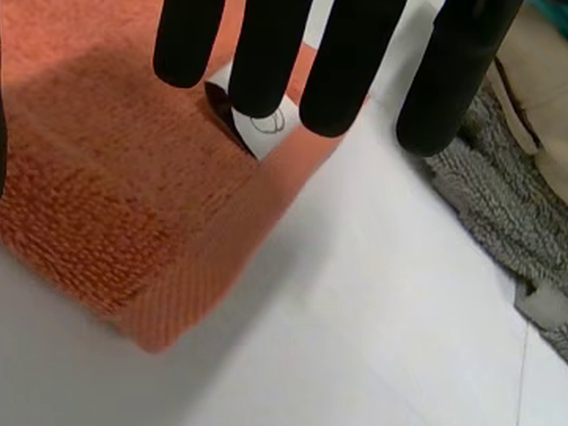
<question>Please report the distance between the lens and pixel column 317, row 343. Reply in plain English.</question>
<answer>It's roughly 19.3 centimetres from the lens.</answer>
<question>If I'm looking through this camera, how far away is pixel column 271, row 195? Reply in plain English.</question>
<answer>The depth is 21.5 centimetres.</answer>
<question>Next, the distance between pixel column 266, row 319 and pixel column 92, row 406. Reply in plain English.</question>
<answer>My estimate is 6.4 centimetres.</answer>
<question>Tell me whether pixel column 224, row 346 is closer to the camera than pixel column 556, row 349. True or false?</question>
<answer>True.</answer>
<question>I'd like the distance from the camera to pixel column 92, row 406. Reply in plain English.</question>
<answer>13.4 centimetres or so.</answer>
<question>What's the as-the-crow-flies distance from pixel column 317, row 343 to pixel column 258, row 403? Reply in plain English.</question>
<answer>My estimate is 3.4 centimetres.</answer>
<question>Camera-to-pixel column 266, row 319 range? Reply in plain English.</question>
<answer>That's 18.5 centimetres.</answer>
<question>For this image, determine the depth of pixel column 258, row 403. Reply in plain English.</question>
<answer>That's 16.6 centimetres.</answer>
